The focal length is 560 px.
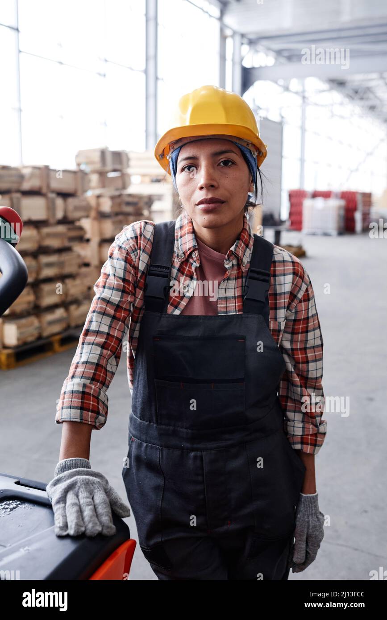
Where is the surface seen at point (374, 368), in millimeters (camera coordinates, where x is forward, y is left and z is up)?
(5320, -1707, -550)

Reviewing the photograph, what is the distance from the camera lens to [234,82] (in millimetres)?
13922

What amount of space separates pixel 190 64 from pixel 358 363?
30.3 ft

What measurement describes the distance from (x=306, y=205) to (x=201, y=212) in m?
18.7

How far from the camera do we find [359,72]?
42.3 ft

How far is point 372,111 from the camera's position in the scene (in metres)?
32.4

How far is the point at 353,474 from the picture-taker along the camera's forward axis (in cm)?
335

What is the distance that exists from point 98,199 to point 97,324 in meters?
5.44

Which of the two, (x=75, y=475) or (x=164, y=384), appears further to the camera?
(x=164, y=384)

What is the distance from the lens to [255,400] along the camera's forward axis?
140cm

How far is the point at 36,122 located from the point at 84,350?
25.2ft

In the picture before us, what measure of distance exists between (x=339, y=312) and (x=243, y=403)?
6.49m

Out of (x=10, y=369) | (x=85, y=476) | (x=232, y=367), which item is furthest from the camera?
(x=10, y=369)

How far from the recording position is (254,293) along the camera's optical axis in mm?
1409

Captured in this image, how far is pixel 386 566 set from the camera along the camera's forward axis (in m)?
2.52

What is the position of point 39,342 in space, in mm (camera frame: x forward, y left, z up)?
(5426, 1479, -316)

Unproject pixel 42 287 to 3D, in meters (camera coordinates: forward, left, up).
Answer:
(5.42, 1.46, 0.21)

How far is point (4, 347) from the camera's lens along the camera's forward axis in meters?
5.18

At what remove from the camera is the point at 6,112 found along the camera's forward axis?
757cm

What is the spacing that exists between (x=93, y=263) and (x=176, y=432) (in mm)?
5340

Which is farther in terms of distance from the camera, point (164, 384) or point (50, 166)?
point (50, 166)

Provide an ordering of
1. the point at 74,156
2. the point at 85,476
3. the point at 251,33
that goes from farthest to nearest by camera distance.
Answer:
1. the point at 251,33
2. the point at 74,156
3. the point at 85,476

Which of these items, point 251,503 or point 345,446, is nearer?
point 251,503
